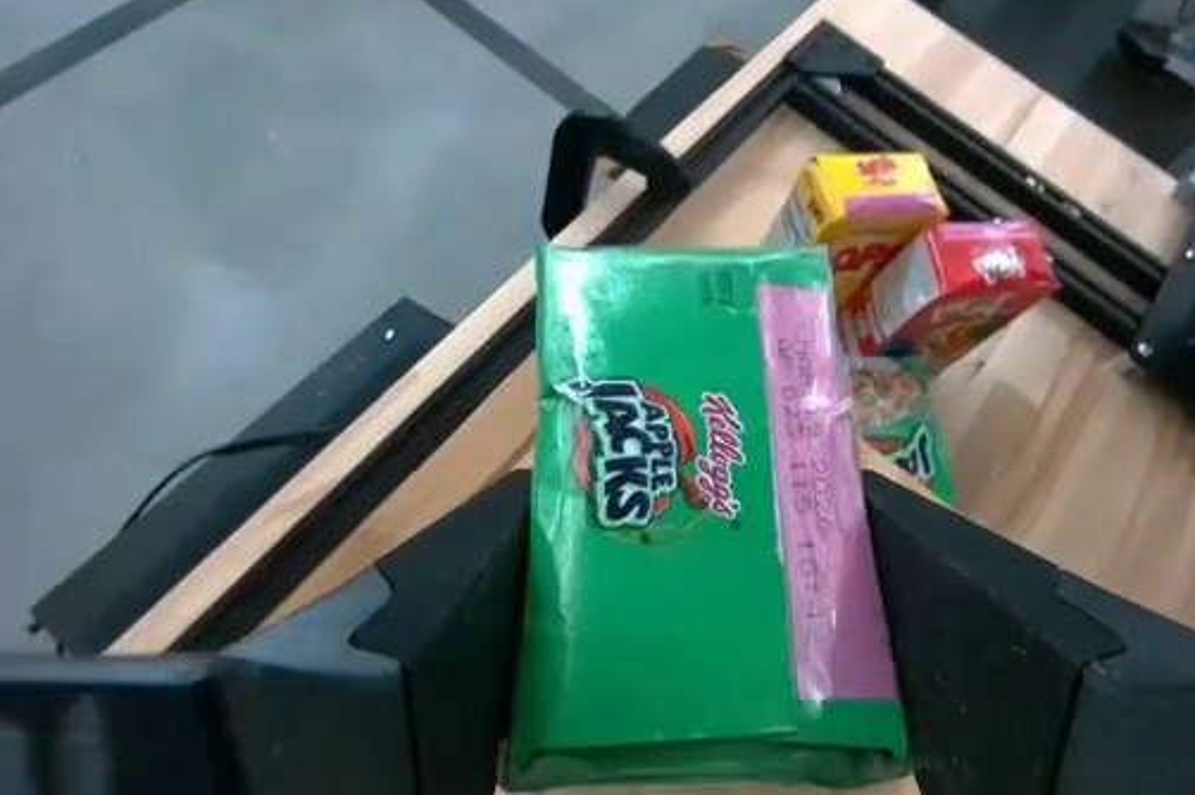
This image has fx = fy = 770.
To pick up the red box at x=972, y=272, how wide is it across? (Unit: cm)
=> About 11.9 centimeters.
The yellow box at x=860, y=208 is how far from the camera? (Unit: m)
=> I'd estimate 0.407 meters.
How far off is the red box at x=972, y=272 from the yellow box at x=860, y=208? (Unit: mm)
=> The distance is about 67 millimeters.
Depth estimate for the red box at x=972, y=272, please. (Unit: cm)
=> About 40.1 centimeters.
